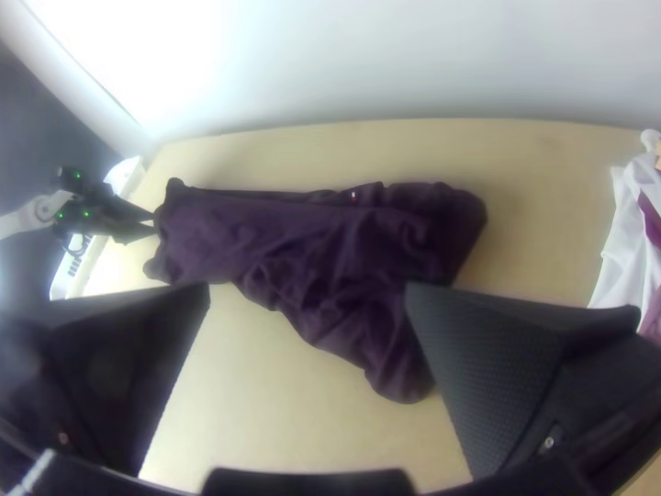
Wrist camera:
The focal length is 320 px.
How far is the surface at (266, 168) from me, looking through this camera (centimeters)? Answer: 51.4cm
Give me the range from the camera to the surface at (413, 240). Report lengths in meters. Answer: 0.285m
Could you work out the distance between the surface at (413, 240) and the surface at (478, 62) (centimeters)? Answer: 33.9cm
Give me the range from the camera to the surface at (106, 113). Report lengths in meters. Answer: 1.012m
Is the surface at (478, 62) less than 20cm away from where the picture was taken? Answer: No
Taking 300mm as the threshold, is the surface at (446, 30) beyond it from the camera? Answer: Yes
